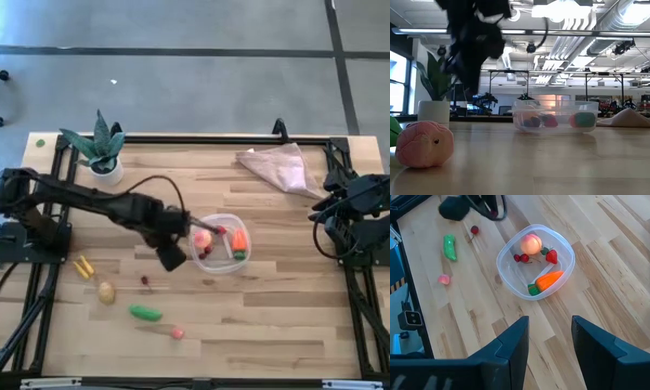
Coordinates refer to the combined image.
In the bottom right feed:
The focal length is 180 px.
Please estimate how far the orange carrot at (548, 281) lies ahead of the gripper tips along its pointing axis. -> The orange carrot at (548, 281) is 305 millimetres ahead.
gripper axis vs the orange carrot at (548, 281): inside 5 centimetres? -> no
